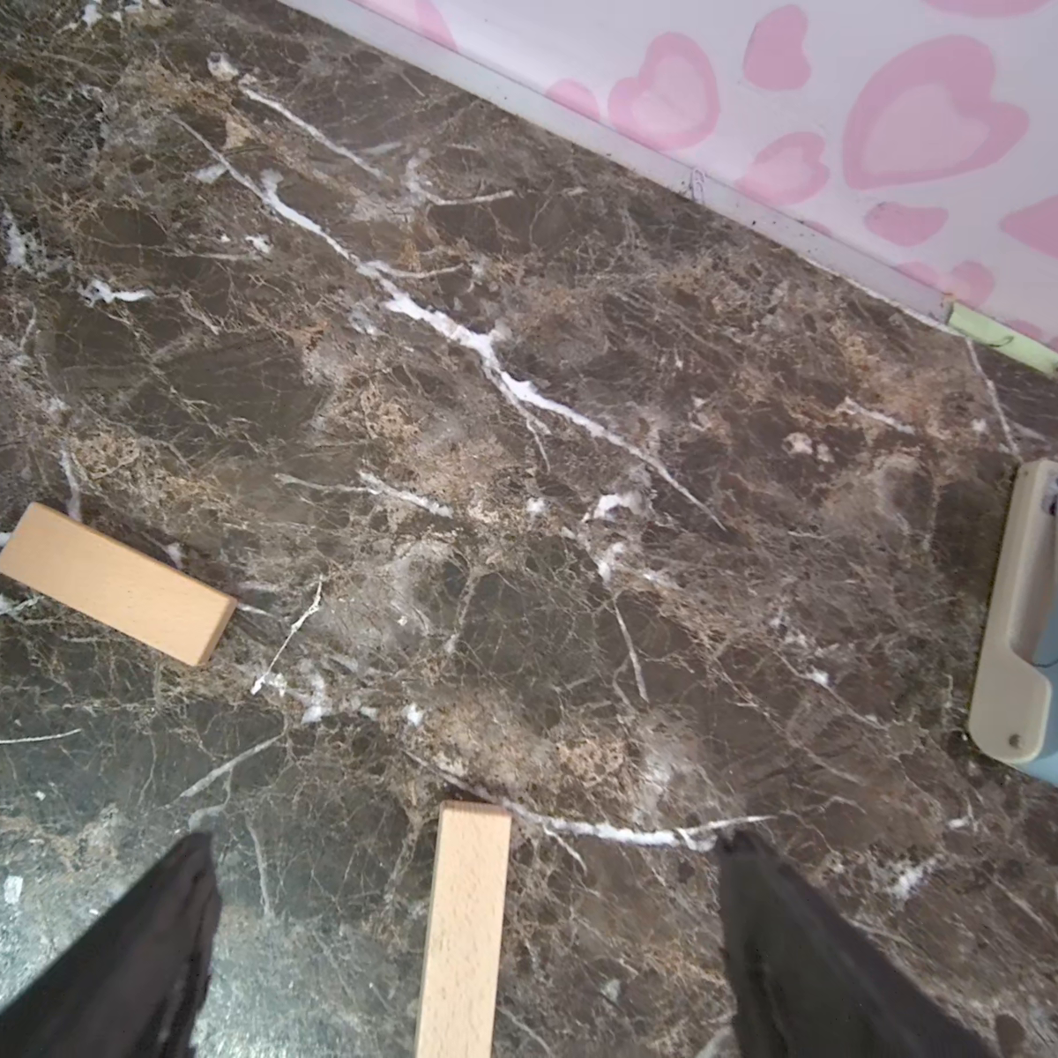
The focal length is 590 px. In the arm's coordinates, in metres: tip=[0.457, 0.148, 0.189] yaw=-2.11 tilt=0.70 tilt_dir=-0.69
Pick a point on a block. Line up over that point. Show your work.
Block: pixel (58, 556)
Going straight down, the gripper lands at: (418, 746)
Gap right in the image ≈ -0.149 m
Gap up in the image ≈ 0.070 m
Image right, in the arm's axes = (cos(yaw), sin(yaw)) = (cos(-2.11), sin(-2.11)) = (-0.513, -0.858)
Image up, in the arm's axes = (-sin(yaw), cos(yaw)) = (0.858, -0.513)
Move = gap right · image right + gap up · image up = -0.149 · (-0.513, -0.858) + 0.070 · (0.858, -0.513) = (0.136, 0.092) m
New position = tip + move = (0.457, 0.148) + (0.136, 0.092) = (0.593, 0.240) m
Length of the move = √(0.136² + 0.092²) = 0.164 m
Lined up before moving (within 0.02 m)? 0.164 ≥ 0.02, so no
